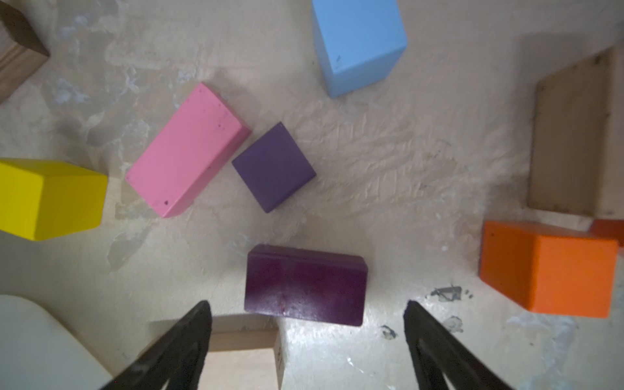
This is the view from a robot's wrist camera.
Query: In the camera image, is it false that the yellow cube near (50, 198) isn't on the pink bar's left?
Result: Yes.
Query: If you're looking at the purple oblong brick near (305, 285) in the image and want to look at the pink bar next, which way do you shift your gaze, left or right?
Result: Left.
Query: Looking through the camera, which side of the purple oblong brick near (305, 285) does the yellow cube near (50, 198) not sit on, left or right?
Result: Right.
